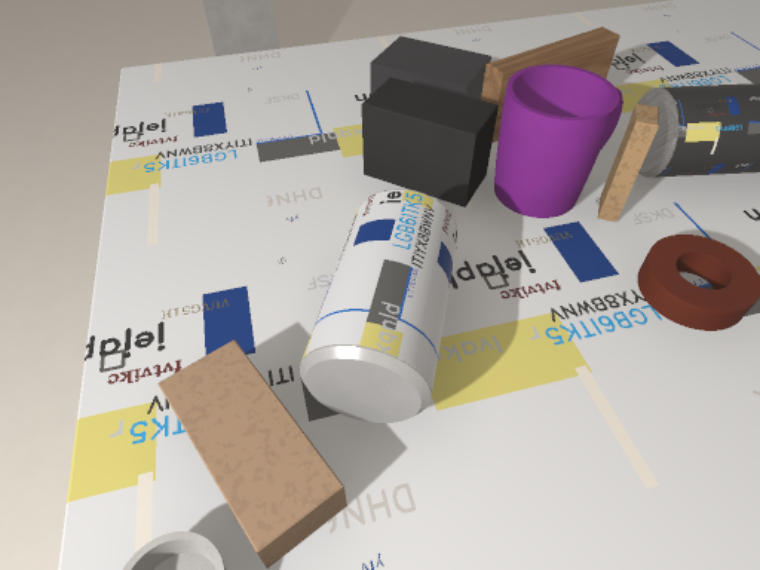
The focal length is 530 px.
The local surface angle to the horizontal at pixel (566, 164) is 87 deg.
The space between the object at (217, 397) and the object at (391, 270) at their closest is 0.6 in.
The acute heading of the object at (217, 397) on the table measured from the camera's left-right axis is 52 deg.
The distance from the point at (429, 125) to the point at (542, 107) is 3.7 in.
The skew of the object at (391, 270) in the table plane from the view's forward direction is 13 deg.
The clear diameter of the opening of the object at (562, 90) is 2.6 in.
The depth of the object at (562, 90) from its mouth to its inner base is 3.1 in.
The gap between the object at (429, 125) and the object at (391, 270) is 2.6 in.
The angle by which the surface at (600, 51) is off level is 89 deg.
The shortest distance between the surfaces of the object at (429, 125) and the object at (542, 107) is 0.2 in.
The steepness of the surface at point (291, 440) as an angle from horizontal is 0 deg.
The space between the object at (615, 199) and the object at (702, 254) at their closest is 1.5 in.
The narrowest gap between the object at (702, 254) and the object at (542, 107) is 2.5 in.
